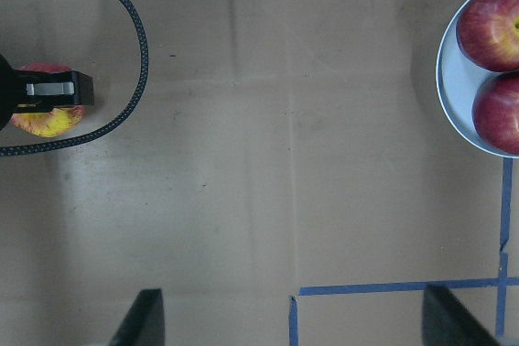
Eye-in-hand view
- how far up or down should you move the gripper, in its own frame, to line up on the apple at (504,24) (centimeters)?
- It's 14.0 cm up.
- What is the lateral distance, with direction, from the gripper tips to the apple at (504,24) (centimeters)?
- It comes to 19.8 cm to the right.
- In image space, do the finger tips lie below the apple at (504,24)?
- Yes.
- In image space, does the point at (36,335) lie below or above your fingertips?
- The point at (36,335) appears below the fingertips in the image.
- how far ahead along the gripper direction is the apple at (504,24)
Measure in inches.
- Estimated 8.8 in.
